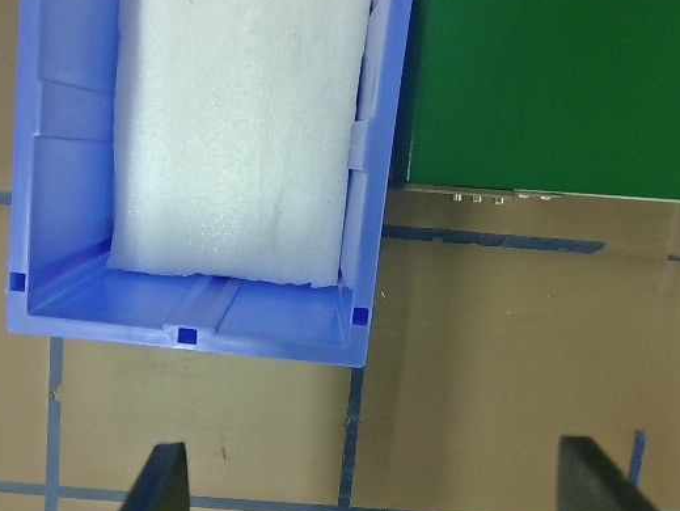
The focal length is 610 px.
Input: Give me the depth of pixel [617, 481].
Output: It's roughly 12.4 cm from the lens.
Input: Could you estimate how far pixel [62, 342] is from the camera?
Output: 47.6 cm.
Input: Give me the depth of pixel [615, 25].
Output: Somewhere near 38.5 cm.
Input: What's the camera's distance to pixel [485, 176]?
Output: That's 39.6 cm.
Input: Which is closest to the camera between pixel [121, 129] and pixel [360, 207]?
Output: Pixel [360, 207] is closest.
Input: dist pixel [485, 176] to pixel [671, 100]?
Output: Straight line: 12.9 cm.
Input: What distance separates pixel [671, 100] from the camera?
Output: That's 39.5 cm.
